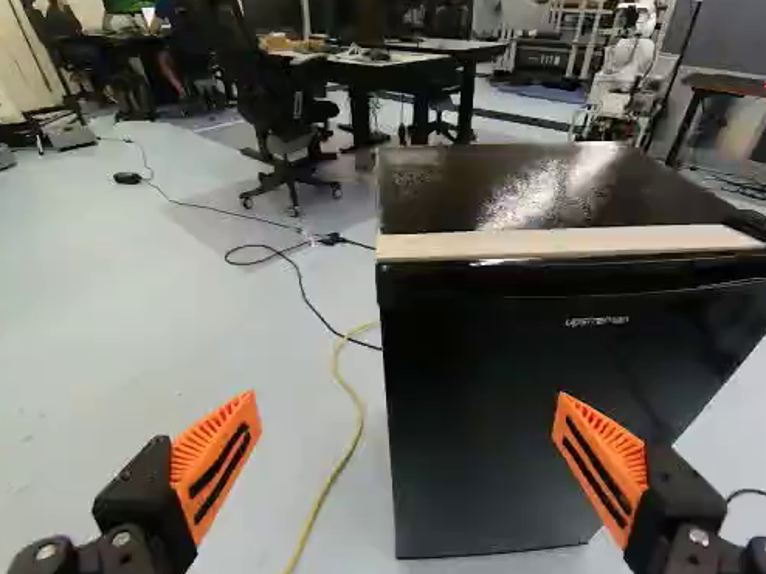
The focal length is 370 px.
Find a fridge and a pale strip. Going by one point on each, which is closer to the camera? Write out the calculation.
Fridge: pixel (515, 419), depth ≈ 50.4 cm
Pale strip: pixel (563, 242), depth ≈ 39.3 cm
Compare the depths: 39.3 < 50.4
Closer to the camera: pale strip
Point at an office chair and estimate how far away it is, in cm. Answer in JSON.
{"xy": [278, 93], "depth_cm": 171.9}
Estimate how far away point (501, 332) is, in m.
0.40
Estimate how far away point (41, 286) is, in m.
1.70
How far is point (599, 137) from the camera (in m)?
2.75
